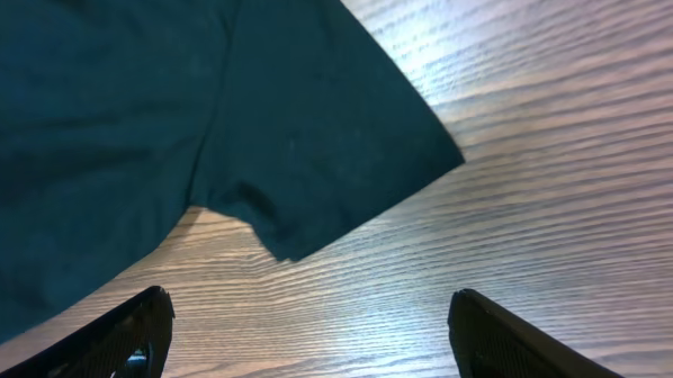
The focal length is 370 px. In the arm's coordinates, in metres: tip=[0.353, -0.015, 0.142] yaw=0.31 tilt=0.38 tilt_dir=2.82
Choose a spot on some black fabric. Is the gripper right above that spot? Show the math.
Black fabric: pixel (169, 91)
Spot straight below the gripper: (382, 182)
Error right in the image ≈ -0.149 m
Error up in the image ≈ 0.057 m
Image right, in the arm's axes = (cos(yaw), sin(yaw)) = (cos(0.31), sin(0.31)) = (0.952, 0.305)
Image up, in the arm's axes = (-sin(yaw), cos(yaw)) = (-0.305, 0.952)
Move = error right × image right + error up × image up = -0.149 × (0.952, 0.305) + 0.057 × (-0.305, 0.952) = (-0.159, 0.009) m
Goal = tip + move = (0.353, -0.015) + (-0.159, 0.009) = (0.194, -0.006) m
Distance to move = √((-0.159)² + 0.009²) = 0.159 m
Lined up (within 0.02 m)? 0.159 ≥ 0.02, so no
